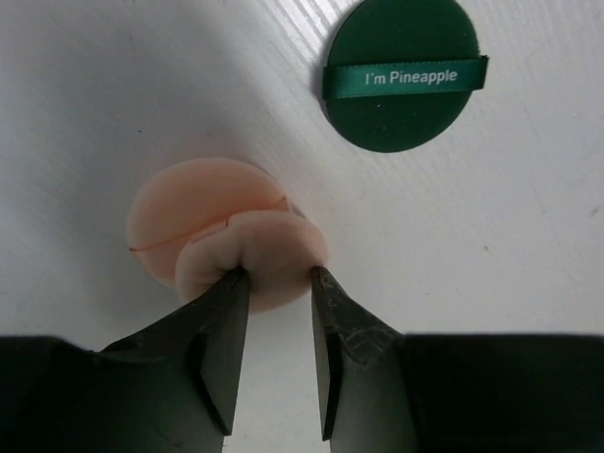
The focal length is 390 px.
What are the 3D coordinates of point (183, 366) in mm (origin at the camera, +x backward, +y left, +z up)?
(-62, 19, -23)

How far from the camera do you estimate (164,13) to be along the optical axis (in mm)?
113

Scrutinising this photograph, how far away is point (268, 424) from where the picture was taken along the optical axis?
20.9 centimetres

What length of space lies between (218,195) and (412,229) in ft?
0.271

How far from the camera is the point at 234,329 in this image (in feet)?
0.356

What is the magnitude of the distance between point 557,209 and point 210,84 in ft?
0.509

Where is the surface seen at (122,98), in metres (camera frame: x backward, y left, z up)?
(-0.121, 0.057, 0.041)

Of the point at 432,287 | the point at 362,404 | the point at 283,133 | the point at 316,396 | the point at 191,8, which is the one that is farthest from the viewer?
the point at 316,396

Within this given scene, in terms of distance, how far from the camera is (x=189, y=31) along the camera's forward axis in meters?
0.116

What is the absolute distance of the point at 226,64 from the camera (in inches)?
4.80

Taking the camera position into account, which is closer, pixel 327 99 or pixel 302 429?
pixel 327 99

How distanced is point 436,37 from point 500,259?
0.354 ft

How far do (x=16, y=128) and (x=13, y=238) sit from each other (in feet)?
0.137

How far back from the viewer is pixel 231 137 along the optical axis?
0.436 feet

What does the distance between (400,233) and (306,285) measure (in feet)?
0.149

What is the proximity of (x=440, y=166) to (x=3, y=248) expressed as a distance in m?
0.168

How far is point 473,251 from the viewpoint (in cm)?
17.5

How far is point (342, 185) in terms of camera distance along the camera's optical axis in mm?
149

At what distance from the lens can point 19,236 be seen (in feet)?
0.448

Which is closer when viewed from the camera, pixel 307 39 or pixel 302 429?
pixel 307 39

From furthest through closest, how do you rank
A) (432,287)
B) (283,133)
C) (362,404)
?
1. (432,287)
2. (283,133)
3. (362,404)

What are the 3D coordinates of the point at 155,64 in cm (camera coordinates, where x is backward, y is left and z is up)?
(-11.8, 4.5, 5.0)

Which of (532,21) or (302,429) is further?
(302,429)
